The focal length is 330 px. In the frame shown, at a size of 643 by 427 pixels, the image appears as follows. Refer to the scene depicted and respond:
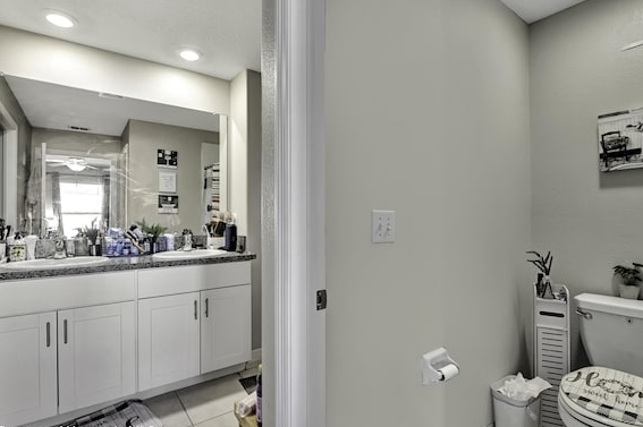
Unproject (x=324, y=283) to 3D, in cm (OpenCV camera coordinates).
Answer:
(1, 22, 103)

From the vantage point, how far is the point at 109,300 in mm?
1945

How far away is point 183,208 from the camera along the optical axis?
2.75 meters

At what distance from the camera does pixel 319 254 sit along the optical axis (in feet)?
3.24

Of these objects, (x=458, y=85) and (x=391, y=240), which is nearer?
(x=391, y=240)

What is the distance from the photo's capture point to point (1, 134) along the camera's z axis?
6.76 feet

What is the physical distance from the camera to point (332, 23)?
1096 millimetres

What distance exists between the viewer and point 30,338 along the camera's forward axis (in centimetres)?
172

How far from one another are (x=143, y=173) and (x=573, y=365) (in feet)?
10.8

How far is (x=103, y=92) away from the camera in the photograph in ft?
7.79

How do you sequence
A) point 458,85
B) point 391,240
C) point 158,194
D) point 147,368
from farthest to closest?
point 158,194
point 147,368
point 458,85
point 391,240

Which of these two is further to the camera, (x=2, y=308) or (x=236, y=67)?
(x=236, y=67)

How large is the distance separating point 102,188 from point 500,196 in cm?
275

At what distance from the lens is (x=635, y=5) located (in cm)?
179

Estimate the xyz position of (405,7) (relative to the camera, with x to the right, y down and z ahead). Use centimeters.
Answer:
(34, -83, 132)

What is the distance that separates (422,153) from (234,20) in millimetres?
1539

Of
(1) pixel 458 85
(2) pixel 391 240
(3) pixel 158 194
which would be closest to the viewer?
(2) pixel 391 240

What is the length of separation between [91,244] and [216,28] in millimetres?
1751

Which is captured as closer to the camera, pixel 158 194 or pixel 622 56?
pixel 622 56

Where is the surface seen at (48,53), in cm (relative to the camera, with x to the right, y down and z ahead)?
(-186, -108, 217)

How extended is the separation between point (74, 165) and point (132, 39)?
3.29 ft

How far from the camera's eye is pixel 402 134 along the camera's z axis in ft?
4.27

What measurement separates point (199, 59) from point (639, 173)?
2.97 meters
